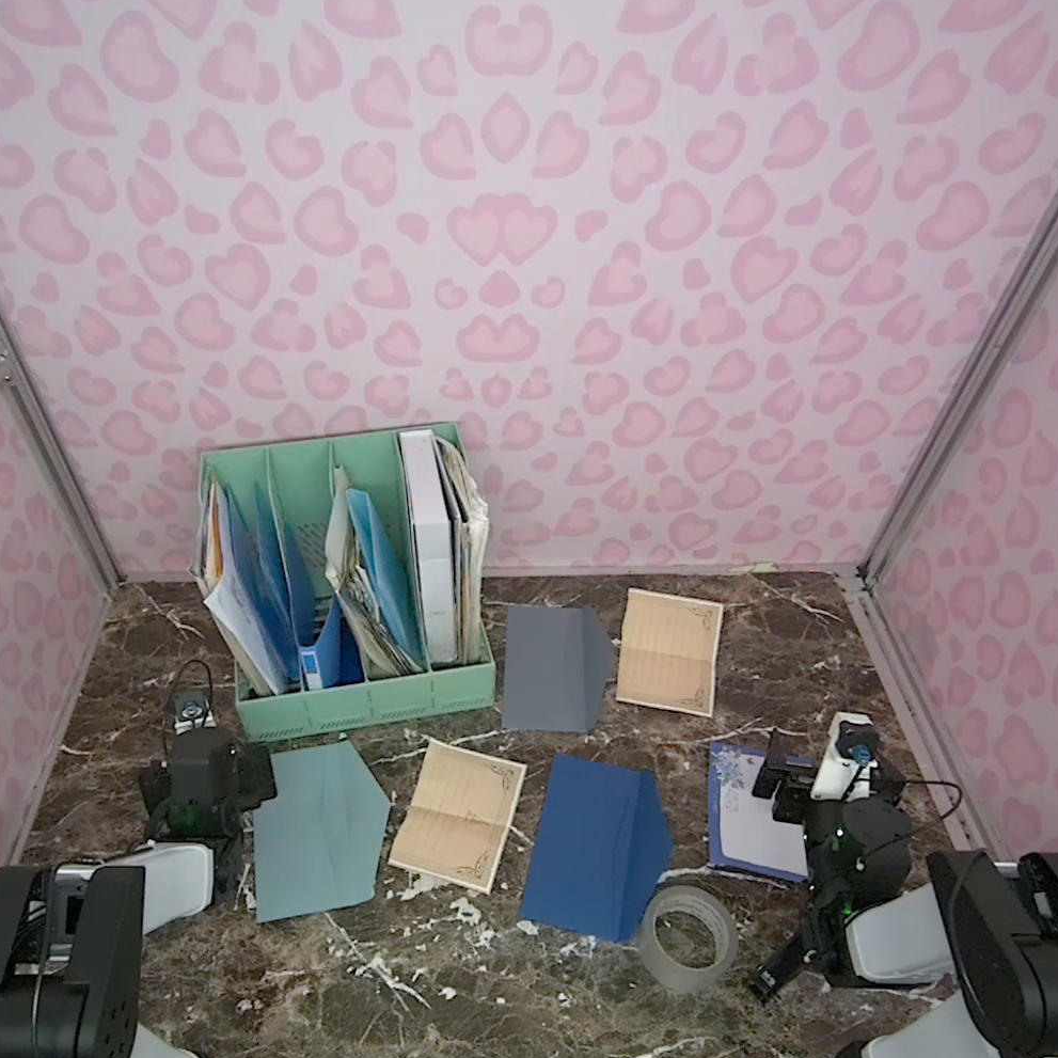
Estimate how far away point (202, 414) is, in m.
1.060
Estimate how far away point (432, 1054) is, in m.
0.806
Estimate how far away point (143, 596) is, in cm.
121.9
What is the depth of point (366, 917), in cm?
89.7
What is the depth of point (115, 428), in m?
1.074
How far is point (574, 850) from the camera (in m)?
0.942
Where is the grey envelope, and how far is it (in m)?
(559, 662), 1.136 m
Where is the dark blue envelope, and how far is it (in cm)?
(602, 848), 94.5 cm
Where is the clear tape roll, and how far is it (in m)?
(707, 906), 0.864 m
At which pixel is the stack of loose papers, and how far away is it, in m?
(471, 523), 0.927 m
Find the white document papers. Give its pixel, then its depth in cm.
(233, 580), 90.6 cm
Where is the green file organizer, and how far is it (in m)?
(343, 579), 0.916 m
